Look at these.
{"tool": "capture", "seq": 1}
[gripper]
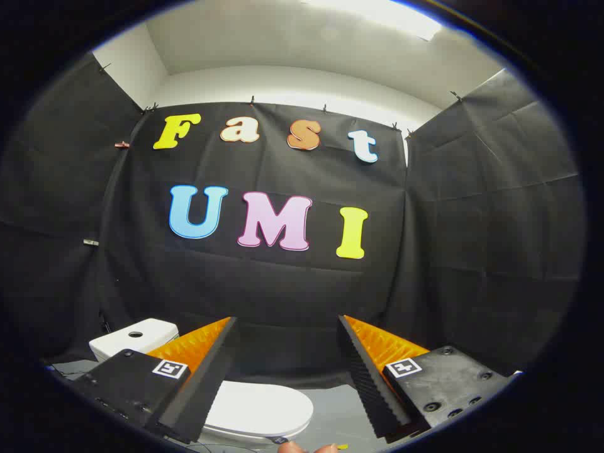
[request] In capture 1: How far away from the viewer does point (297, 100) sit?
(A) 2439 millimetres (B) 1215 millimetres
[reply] (B)
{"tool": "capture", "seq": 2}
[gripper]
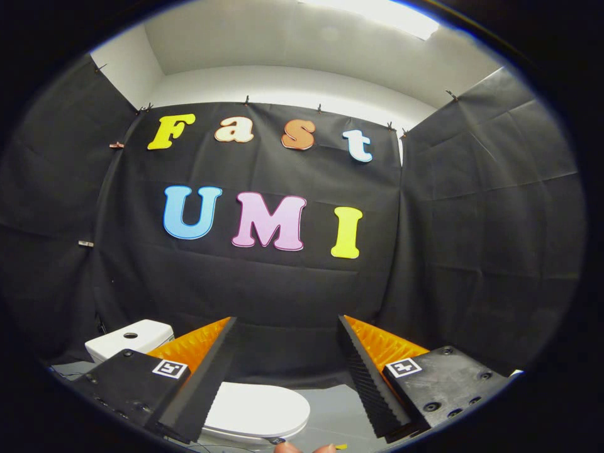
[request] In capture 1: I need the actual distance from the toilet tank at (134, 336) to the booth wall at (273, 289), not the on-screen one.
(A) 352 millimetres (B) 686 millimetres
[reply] (B)
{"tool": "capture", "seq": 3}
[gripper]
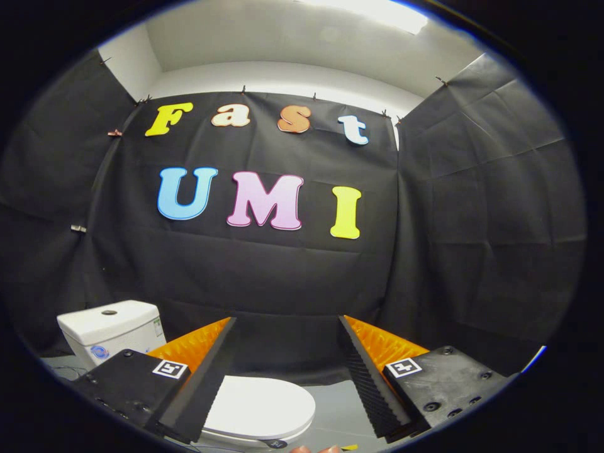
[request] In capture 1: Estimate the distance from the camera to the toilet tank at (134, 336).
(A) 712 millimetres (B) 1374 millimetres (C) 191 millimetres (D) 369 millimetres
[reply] (D)
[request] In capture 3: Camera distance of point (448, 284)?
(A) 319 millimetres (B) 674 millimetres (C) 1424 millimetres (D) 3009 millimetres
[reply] (B)
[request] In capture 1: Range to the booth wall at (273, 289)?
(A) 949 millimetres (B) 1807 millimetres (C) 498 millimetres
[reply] (A)
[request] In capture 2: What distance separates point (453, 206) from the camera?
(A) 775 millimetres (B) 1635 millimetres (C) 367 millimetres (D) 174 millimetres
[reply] (A)
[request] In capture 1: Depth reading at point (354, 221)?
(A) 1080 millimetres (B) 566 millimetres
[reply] (A)
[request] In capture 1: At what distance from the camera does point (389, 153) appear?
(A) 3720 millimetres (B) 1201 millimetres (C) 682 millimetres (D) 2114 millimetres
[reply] (B)
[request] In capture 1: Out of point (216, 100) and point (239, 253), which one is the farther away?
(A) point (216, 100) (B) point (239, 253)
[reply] (A)
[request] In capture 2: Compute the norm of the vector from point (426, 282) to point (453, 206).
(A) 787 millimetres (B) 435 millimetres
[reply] (B)
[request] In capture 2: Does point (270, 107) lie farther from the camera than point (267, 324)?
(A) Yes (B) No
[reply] (A)
